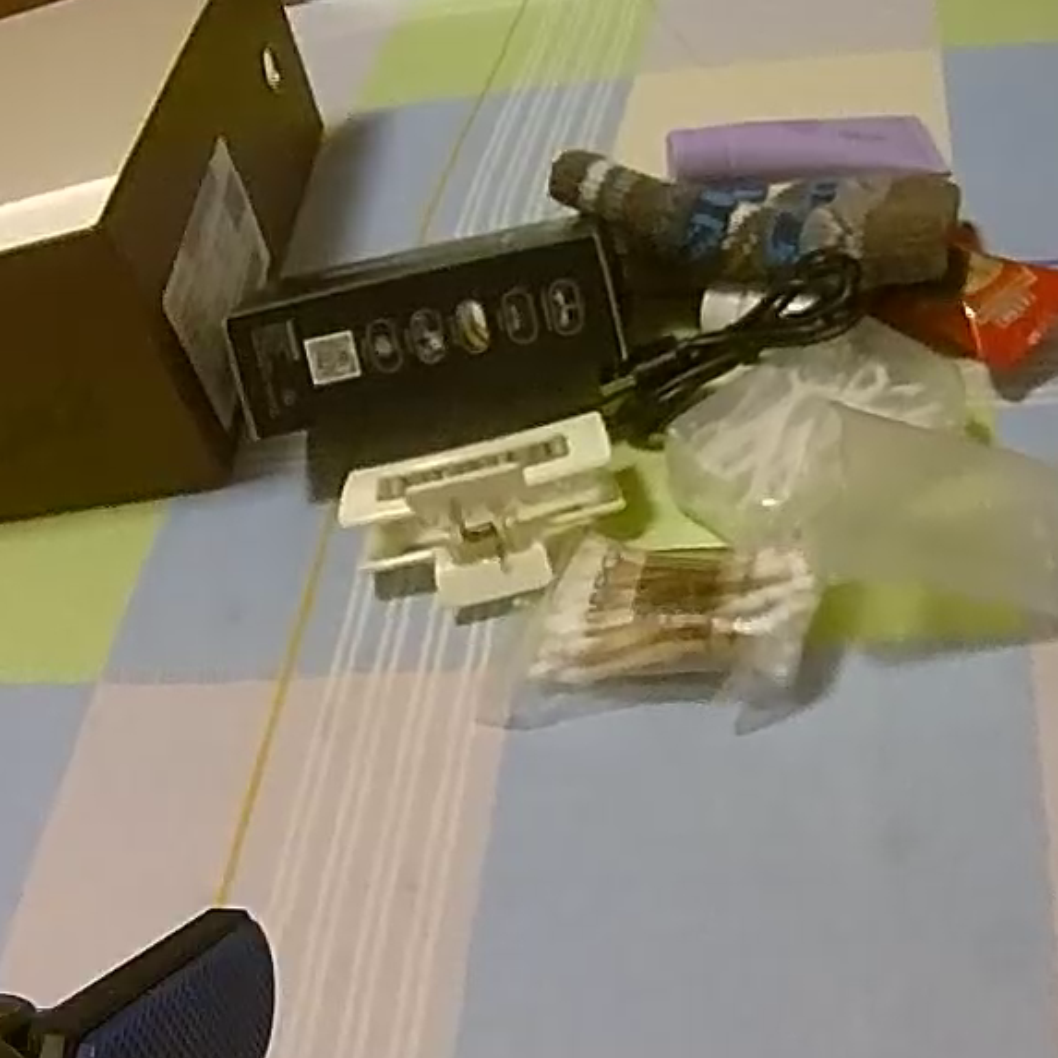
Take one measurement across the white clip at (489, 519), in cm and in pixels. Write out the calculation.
True size ≈ 8.3 cm
Opposite edges: (364, 551), (622, 487)
Apparent size = √((622 − 364)² + (551 − 487)²) = 266 px
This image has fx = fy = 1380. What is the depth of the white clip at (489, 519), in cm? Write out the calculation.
Depth = focal length × true size ÷ apparent size = 1380 × 8.3 ÷ 266 = 43.1 cm
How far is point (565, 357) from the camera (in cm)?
43.4
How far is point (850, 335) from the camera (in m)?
0.440
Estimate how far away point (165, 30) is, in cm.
57.1
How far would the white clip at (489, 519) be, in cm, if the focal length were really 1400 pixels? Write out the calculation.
Depth = focal length × true size ÷ apparent size = 1400 × 8.3 ÷ 266 = 43.7 cm
